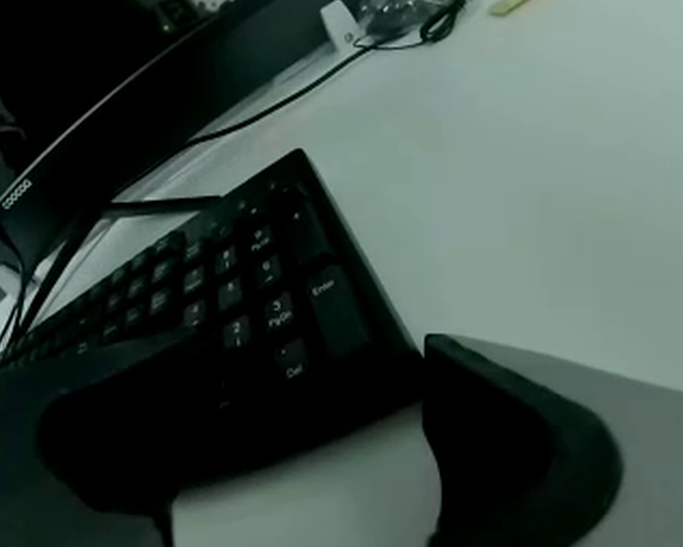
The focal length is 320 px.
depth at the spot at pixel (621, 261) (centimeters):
10.0
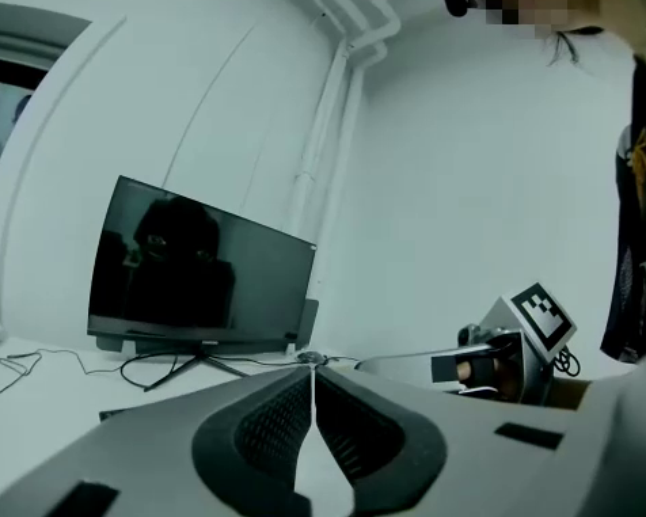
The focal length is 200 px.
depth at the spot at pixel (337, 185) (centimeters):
106.6
